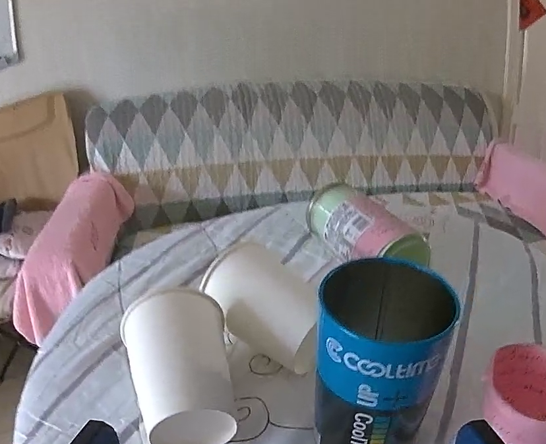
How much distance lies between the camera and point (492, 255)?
0.401 m

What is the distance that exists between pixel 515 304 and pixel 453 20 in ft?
5.348

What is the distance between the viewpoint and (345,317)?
206 millimetres

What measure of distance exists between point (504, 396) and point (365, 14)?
156.8 cm

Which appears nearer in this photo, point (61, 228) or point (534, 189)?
point (61, 228)

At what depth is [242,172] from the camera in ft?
4.450

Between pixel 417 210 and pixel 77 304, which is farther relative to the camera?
pixel 417 210

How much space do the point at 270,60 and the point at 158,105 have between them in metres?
0.441

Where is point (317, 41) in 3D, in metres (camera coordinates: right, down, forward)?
(0.162, -0.701, 1.453)

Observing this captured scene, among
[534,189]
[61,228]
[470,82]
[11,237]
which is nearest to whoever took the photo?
[61,228]

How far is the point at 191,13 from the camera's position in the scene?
52.05 inches

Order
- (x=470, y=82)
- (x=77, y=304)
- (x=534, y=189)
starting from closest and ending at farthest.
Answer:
(x=77, y=304) → (x=534, y=189) → (x=470, y=82)

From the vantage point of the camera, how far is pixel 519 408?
0.200 meters

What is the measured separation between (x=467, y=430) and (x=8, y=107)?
5.434 ft

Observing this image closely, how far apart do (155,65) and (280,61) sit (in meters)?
0.453

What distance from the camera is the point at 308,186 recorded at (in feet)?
4.600

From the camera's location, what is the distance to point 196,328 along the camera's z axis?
233 millimetres

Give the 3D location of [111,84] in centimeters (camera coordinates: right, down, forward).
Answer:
(-58.3, -52.6, 135.6)

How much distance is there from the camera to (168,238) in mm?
464

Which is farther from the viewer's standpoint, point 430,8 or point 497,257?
point 430,8

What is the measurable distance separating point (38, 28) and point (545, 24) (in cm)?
278.6

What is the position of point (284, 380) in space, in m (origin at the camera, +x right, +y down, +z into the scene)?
(0.008, 0.107, 0.262)

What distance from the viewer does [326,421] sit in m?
0.189
